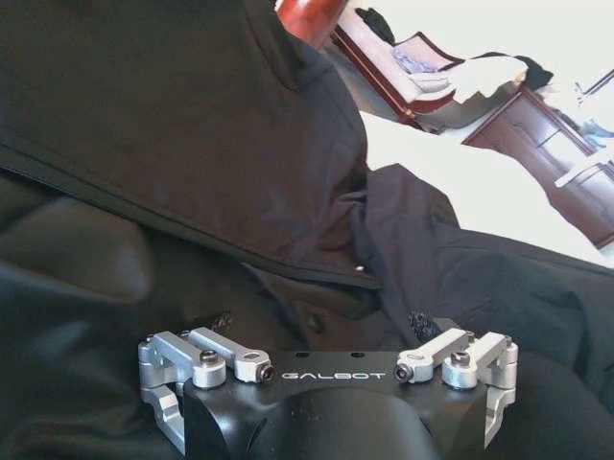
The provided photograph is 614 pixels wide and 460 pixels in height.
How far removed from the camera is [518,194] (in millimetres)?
1055

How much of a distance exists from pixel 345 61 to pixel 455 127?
1.234m

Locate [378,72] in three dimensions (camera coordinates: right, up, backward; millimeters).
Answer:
(621, 1311, -3062)

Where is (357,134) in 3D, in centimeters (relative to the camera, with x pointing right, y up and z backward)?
(5.2, 9.2, -35.5)

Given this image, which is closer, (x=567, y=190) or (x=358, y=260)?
(x=358, y=260)

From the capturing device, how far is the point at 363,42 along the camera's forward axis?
3139mm

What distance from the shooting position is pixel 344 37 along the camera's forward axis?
324.7 centimetres

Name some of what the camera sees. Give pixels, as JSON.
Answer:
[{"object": "fabric", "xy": [193, 144]}]

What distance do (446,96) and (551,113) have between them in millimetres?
700

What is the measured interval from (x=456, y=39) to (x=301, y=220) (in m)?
3.782

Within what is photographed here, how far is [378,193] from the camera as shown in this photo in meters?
0.335

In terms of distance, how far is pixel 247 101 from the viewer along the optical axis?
0.976 ft

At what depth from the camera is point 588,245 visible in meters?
1.234

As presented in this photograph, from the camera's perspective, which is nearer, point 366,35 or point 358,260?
point 358,260

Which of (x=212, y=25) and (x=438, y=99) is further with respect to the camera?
(x=438, y=99)

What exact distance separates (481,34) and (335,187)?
3.676m

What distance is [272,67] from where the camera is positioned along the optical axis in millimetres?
334

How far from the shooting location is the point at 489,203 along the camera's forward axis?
0.748m
